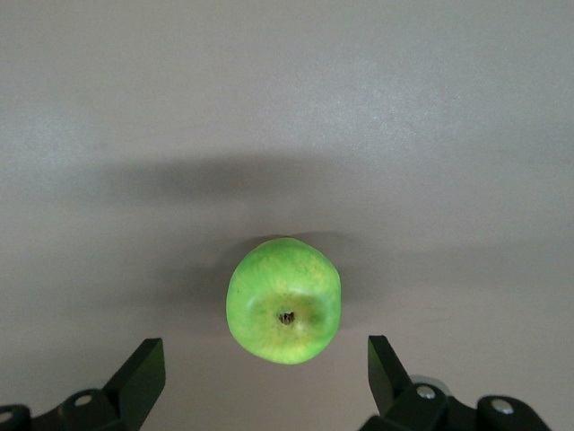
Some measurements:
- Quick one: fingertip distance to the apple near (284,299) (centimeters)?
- 4.7 centimeters
